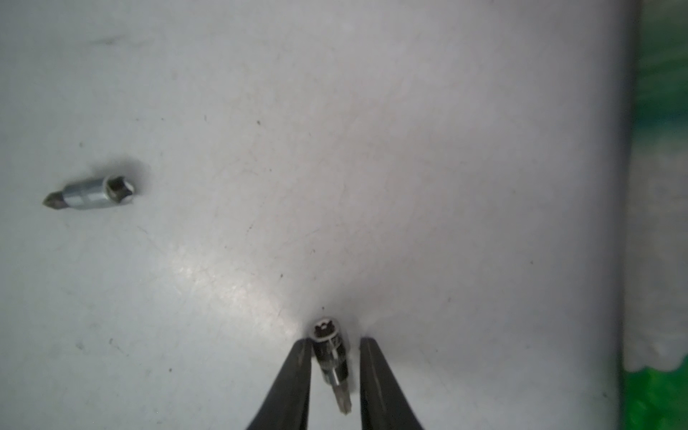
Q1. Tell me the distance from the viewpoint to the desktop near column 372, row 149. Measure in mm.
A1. 81 millimetres

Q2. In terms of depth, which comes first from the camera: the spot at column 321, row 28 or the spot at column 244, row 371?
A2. The spot at column 321, row 28

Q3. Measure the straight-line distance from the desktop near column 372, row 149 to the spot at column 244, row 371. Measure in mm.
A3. 97 millimetres

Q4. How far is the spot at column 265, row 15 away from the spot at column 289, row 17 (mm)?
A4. 8 millimetres

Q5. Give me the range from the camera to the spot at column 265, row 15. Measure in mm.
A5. 74 millimetres

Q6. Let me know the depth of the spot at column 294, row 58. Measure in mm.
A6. 76 millimetres

